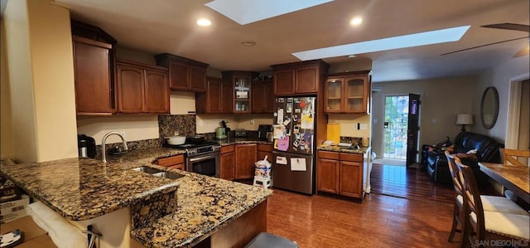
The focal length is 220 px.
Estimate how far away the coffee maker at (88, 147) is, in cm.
239.0
